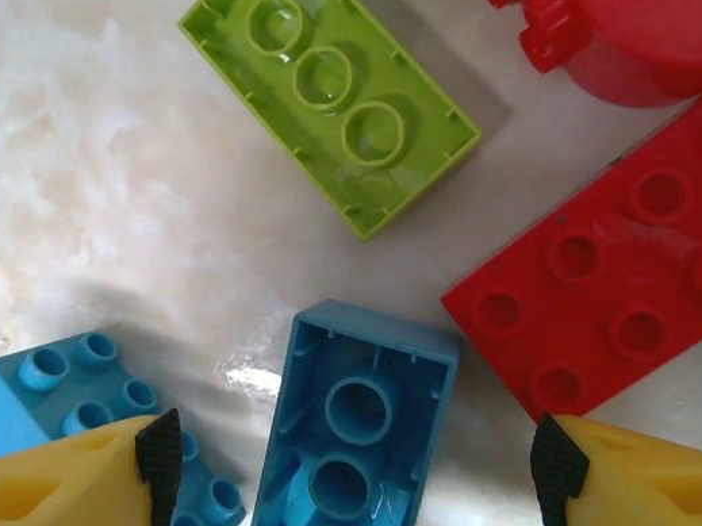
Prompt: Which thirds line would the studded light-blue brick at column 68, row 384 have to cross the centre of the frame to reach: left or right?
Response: right

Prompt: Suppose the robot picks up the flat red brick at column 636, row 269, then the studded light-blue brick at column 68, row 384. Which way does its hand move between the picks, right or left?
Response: left

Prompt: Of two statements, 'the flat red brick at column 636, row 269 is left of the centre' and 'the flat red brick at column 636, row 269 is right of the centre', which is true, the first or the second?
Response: the second

